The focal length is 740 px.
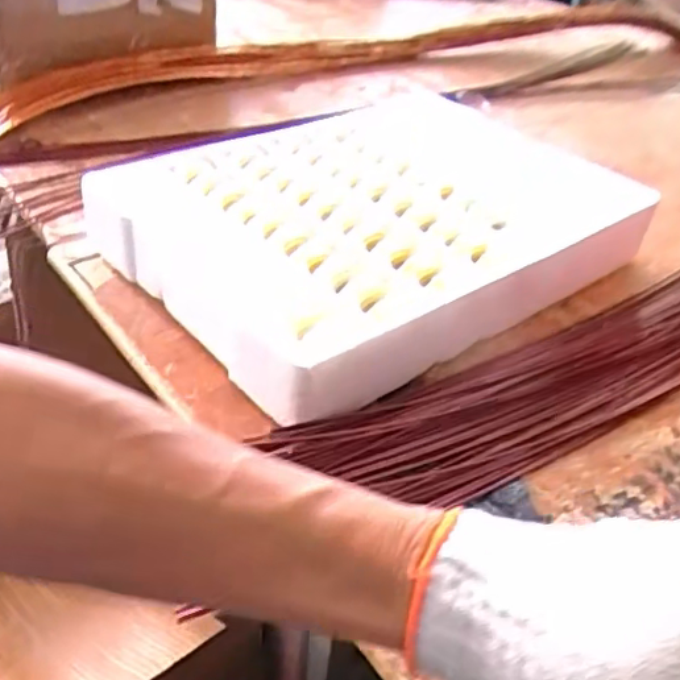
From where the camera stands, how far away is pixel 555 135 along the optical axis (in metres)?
0.892

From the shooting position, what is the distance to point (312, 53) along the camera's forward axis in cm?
102.2

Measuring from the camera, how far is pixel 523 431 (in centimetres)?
49.6

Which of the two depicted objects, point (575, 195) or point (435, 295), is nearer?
point (435, 295)

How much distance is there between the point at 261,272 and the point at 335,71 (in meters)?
0.601

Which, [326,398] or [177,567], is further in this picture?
[326,398]

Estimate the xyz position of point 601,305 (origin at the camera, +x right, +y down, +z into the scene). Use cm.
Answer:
(22.0, -2.9, 62.9)

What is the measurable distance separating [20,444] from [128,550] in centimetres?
5.0

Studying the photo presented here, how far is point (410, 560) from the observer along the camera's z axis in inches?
8.93

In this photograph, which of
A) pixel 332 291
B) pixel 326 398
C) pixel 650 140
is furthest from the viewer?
pixel 650 140

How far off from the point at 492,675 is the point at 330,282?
1.136ft

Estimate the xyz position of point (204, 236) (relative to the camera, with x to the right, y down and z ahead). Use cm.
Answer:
(-11.3, -8.6, 61.6)

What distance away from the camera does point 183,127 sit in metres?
0.859

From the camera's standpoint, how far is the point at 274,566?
0.790 ft

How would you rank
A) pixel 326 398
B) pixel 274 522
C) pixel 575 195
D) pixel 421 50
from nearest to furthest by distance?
pixel 274 522
pixel 326 398
pixel 575 195
pixel 421 50

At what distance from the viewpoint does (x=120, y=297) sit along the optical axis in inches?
23.22

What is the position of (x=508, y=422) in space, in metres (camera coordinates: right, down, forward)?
(0.112, 0.055, 0.498)

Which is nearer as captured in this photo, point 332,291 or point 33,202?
point 332,291

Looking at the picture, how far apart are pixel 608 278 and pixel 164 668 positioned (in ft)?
1.904

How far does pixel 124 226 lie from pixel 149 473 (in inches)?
14.38

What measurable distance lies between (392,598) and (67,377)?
13.7 centimetres

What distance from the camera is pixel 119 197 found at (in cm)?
63.9

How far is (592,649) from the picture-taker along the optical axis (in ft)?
0.622
